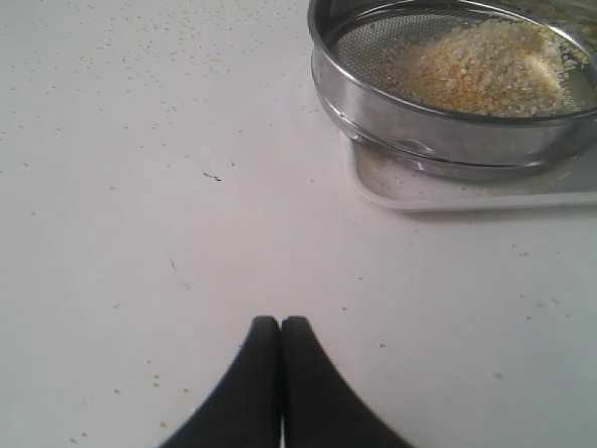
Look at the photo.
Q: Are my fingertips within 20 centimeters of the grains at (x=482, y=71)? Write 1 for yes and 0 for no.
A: 0
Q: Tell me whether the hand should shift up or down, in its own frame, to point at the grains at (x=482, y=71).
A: For pointing at the grains at (x=482, y=71), the required vertical shift in the gripper frame is up.
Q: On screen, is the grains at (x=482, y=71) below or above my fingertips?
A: In the photo, the grains at (x=482, y=71) is above the fingertips.
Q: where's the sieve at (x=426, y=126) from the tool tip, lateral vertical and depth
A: The fingertips need to go 8.1 centimeters right, 2.5 centimeters up and 16.8 centimeters forward.
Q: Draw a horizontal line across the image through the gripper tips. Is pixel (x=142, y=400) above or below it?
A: Pixel (x=142, y=400) appears below the gripper tips in the image.
